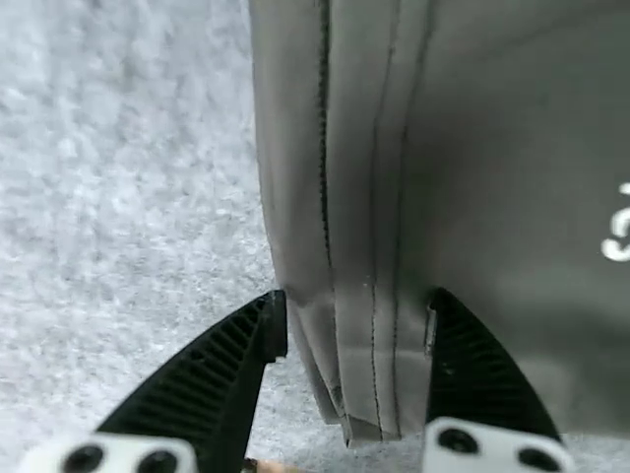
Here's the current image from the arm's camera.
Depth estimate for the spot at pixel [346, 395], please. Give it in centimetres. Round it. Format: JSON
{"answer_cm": 15}

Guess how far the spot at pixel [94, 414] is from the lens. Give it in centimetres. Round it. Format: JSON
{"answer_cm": 18}

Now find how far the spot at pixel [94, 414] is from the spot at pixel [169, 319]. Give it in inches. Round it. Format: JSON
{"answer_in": 3}

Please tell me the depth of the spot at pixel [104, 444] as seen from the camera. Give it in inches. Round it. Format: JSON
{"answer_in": 3}

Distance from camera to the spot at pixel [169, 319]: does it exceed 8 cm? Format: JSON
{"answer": true}

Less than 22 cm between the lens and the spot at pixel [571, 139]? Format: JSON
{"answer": true}

